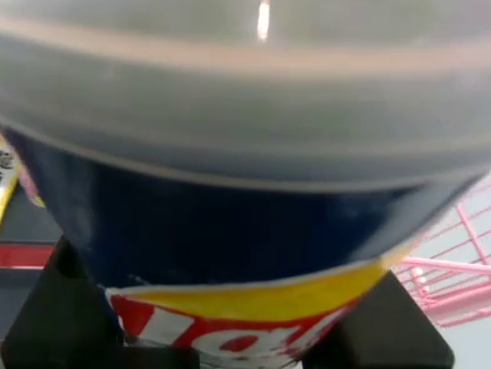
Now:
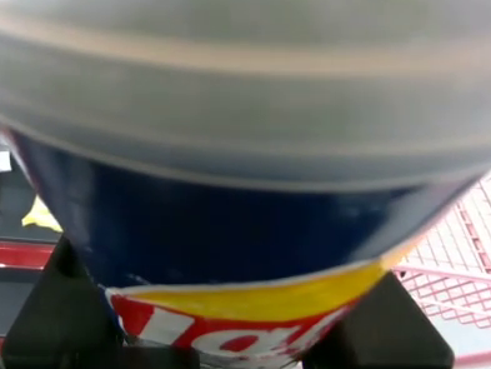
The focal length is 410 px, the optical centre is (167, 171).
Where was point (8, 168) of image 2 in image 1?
out of view
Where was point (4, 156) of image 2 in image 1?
out of view
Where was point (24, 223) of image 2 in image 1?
out of view
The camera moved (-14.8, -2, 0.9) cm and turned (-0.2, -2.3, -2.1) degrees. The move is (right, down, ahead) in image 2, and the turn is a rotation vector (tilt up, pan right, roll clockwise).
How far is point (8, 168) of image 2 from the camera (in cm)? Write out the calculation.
In image 1: out of view, so can't triangulate
Depth ≈ 64.9 cm
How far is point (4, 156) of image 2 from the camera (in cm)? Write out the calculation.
In image 1: out of view, so can't triangulate
Depth ≈ 64.8 cm
